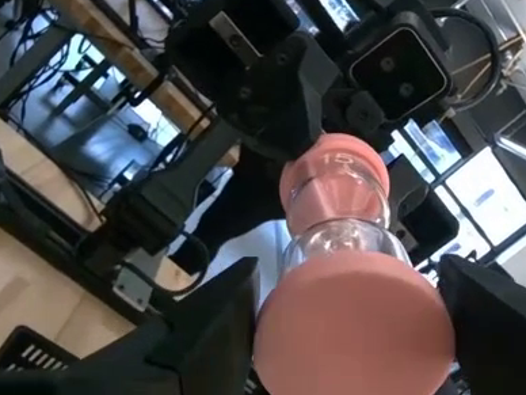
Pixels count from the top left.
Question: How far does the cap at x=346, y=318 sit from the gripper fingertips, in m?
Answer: 0.020 m

